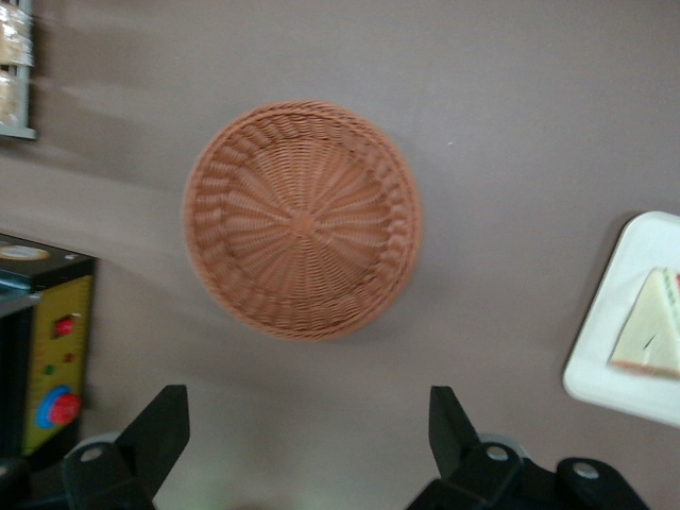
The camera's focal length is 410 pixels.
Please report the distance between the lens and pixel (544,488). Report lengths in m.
0.098 m
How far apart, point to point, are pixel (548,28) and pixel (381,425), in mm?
567 mm
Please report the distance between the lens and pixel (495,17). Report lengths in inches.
19.2 in
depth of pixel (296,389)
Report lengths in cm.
60.9 cm
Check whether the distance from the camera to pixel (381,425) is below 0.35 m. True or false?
false
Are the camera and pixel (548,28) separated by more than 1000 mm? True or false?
false
